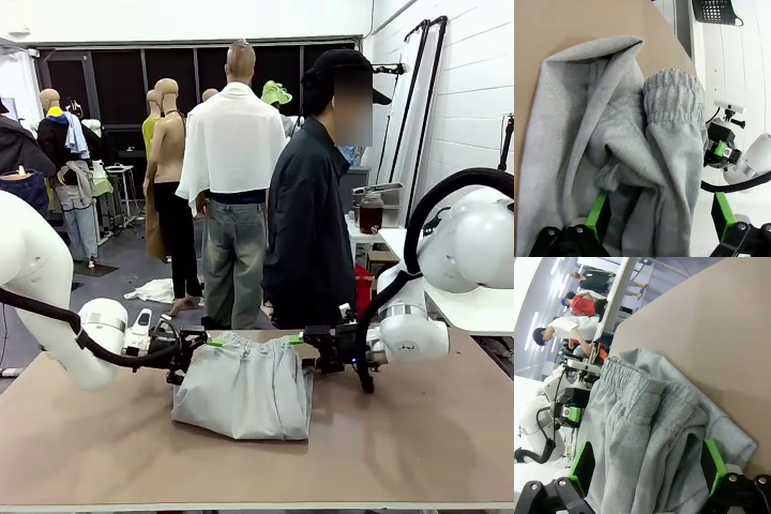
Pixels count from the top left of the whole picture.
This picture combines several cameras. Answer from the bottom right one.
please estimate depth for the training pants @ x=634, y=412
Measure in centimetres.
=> ~15.9 centimetres
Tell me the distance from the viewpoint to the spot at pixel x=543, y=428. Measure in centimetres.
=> ~42.8 centimetres
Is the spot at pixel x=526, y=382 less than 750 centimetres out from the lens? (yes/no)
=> yes
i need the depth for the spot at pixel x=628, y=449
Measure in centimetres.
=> ~15.1 centimetres
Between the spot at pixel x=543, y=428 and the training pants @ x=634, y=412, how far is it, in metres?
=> ~0.368 metres
